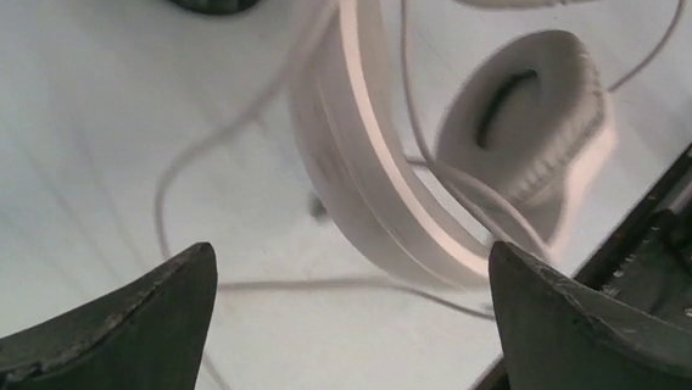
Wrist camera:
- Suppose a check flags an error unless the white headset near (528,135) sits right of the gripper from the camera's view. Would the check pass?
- yes
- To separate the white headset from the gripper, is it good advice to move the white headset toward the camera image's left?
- no
